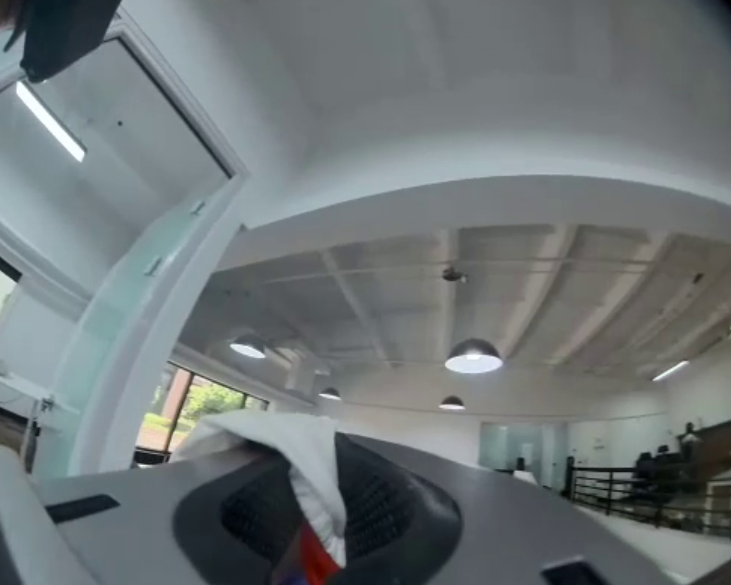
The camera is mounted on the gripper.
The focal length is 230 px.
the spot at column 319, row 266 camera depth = 10.7 feet.
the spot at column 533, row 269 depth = 10.0 feet.
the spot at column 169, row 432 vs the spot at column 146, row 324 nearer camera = The spot at column 146, row 324.
